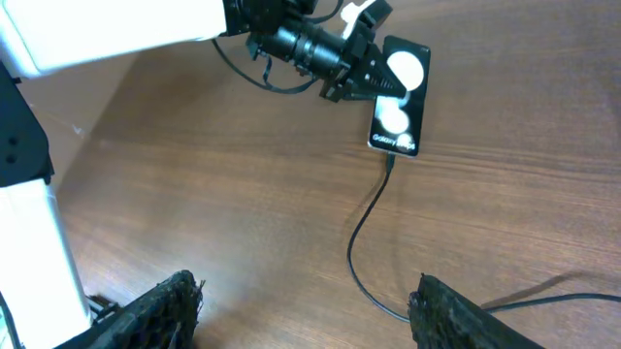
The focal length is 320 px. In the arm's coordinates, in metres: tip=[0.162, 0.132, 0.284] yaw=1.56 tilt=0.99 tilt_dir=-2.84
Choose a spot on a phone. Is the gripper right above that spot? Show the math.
Phone: at (411, 107)
Where the gripper would land: (427, 326)
Offset right in the picture ≈ 0.027 m (as if seen from straight overhead; perspective puts the point's pixel left of the landing spot)
Offset up in the picture ≈ 0.264 m
Picture right, in the arm's axes = (cos(yaw), sin(yaw)) = (cos(1.56), sin(1.56)) = (0.011, 1.000)
Picture up, in the arm's axes = (-sin(yaw), cos(yaw)) = (-1.000, 0.011)
Move = offset right · picture right + offset up · picture up = 0.027 · (0.011, 1.000) + 0.264 · (-1.000, 0.011) = (-0.264, 0.030) m
Target = tip + move = (0.162, 0.132) + (-0.264, 0.030) = (-0.102, 0.162) m
Length of the move = √((-0.264)² + 0.030²) = 0.266 m
Lined up (within 0.02 m)? 0.266 ≥ 0.02, so no
